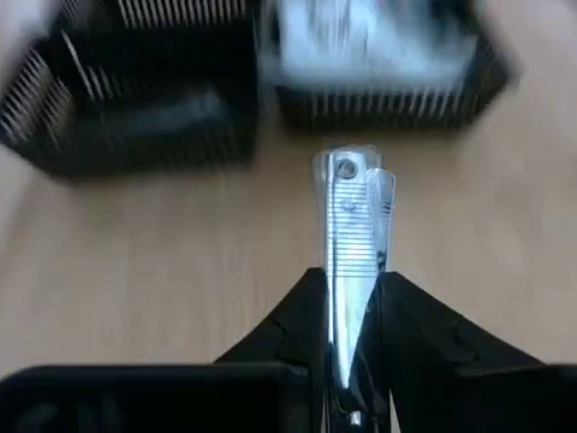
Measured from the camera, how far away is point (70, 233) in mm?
238

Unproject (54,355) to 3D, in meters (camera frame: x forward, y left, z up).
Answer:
(0.196, 0.115, -0.069)

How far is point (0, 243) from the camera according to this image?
0.773ft

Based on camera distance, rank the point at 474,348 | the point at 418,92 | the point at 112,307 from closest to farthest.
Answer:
the point at 474,348 → the point at 112,307 → the point at 418,92

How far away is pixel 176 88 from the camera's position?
1.015ft

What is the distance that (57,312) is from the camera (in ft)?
0.687

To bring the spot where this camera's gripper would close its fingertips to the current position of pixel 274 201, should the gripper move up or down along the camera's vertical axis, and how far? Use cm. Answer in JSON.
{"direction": "up", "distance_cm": 2.8}

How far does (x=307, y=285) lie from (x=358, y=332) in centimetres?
1.6

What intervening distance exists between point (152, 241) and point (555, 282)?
0.232 meters

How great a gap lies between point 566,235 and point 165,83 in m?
0.302

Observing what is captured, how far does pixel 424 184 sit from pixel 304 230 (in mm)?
87

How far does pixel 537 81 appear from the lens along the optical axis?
1.008 feet

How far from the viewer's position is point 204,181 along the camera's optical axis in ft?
0.844

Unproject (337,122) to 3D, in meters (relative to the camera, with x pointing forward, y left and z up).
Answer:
(0.259, -0.033, 0.063)

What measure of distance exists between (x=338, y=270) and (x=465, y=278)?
0.143 m

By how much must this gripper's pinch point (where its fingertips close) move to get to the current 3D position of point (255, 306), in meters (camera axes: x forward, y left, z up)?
(0.098, 0.034, -0.029)

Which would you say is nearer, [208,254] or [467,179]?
[208,254]

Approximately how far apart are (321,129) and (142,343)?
17.1 centimetres

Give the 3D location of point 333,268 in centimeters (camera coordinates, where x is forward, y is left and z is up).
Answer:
(9.9, -1.2, -1.3)

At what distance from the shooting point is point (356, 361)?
8.4 cm

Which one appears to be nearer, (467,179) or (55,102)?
(467,179)

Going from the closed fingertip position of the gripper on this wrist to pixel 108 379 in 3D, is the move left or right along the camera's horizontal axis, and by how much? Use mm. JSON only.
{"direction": "left", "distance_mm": 33}

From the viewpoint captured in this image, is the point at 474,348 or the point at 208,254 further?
the point at 208,254

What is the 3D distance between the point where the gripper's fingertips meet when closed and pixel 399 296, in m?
0.026

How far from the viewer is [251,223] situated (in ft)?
0.779

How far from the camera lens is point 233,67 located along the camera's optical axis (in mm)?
304

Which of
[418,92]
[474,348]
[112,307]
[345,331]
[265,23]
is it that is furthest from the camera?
[265,23]
